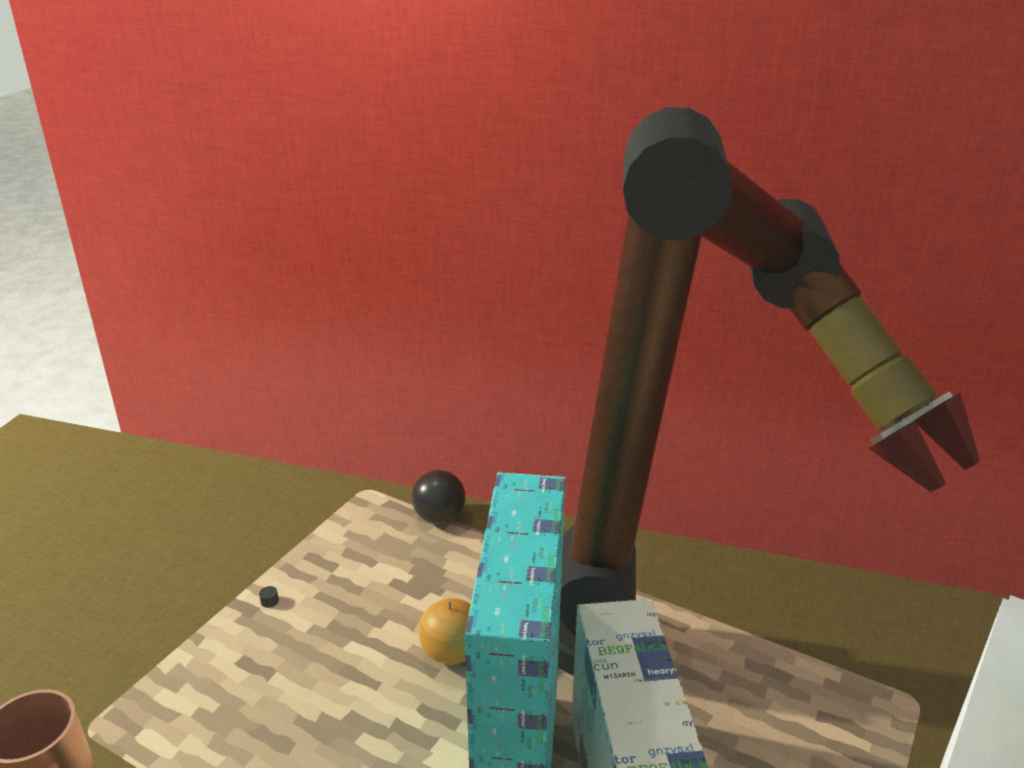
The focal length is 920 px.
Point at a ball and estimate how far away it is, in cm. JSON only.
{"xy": [438, 497], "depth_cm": 110.2}
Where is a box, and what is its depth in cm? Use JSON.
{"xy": [516, 626], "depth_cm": 62.6}
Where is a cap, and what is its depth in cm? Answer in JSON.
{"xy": [268, 596], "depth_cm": 101.5}
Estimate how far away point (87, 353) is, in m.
2.953
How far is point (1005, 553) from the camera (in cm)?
123.3
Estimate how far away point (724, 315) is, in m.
1.178
